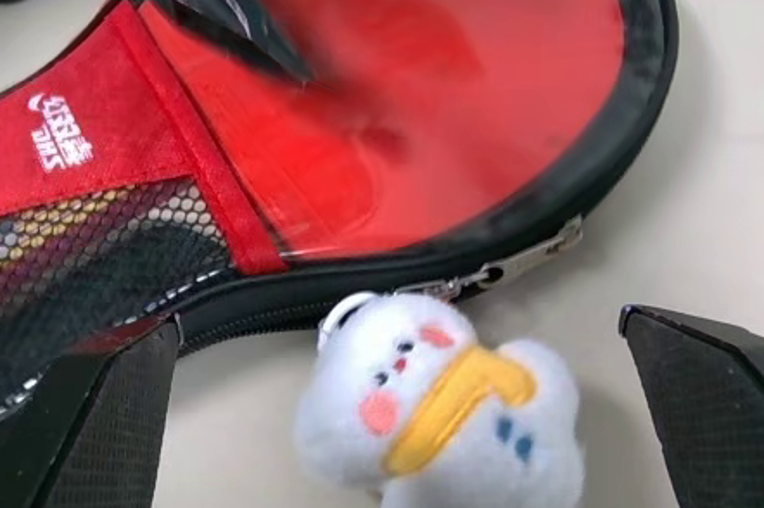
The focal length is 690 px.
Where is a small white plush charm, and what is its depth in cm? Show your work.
Location: (450, 424)
Opposite edges: (304, 393), (584, 472)
Apparent size = sqrt((584 - 304)**2 + (472 - 393)**2) = 291 px
True size ~ 6.1 cm
Distance from the camera = focal length * true size / apparent size = 690 * 6.1 / 291 = 14.5 cm
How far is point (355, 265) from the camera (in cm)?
17.9
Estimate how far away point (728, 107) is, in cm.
20.4
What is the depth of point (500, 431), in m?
0.136
